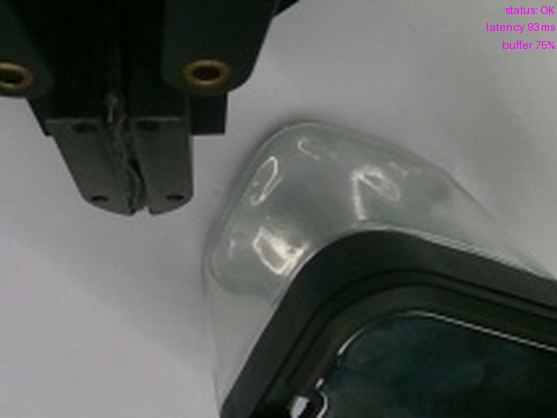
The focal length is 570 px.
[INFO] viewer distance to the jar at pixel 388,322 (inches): 4.3
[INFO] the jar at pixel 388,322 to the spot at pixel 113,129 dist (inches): 2.4
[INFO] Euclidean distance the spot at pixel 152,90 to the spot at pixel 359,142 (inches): 4.5
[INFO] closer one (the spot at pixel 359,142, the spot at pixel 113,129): spot at pixel 113,129
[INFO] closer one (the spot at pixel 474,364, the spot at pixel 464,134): spot at pixel 474,364
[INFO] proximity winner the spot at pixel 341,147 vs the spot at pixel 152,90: spot at pixel 152,90
